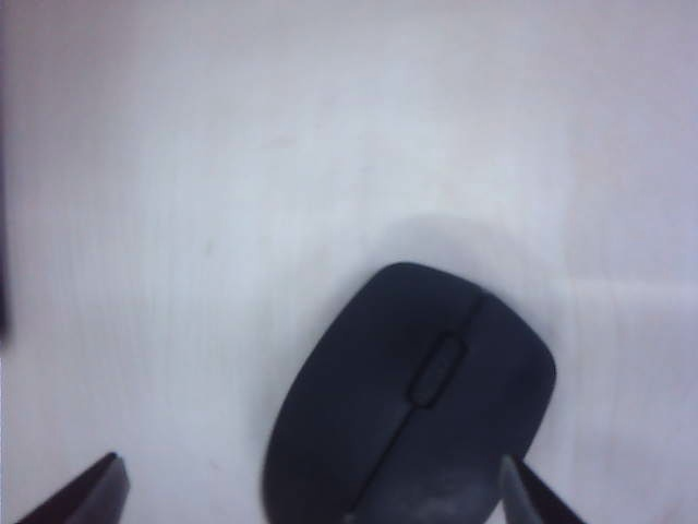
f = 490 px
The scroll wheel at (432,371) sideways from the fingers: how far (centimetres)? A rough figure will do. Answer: Right: 3 centimetres
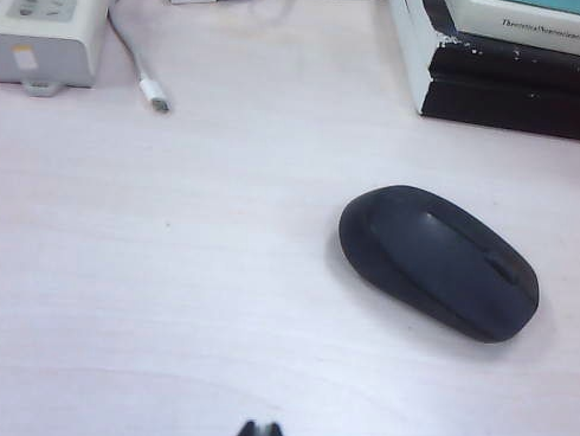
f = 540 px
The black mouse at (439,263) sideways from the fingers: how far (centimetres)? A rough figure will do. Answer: Right: 6 centimetres
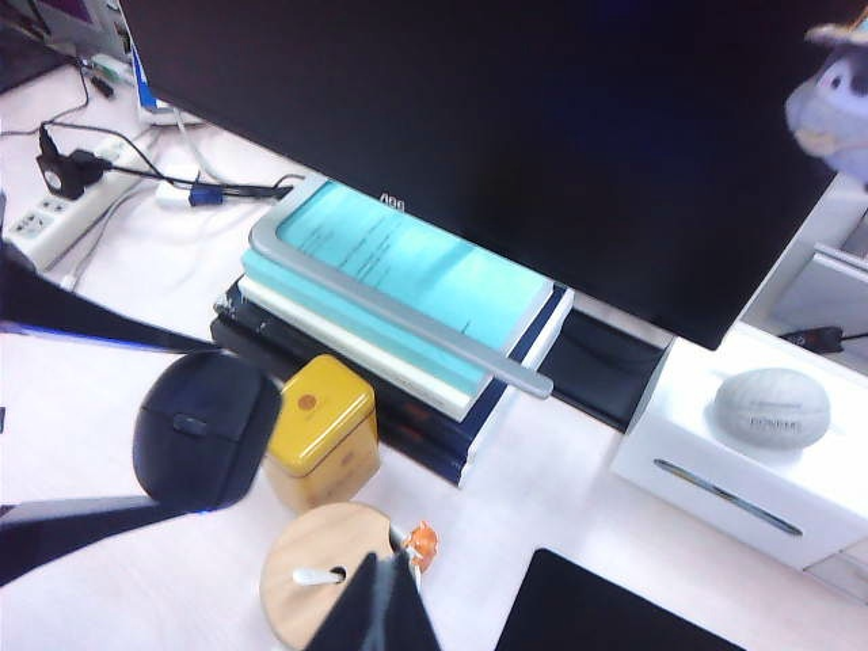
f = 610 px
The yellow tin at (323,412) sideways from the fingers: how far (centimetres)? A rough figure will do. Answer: Left: 8 centimetres
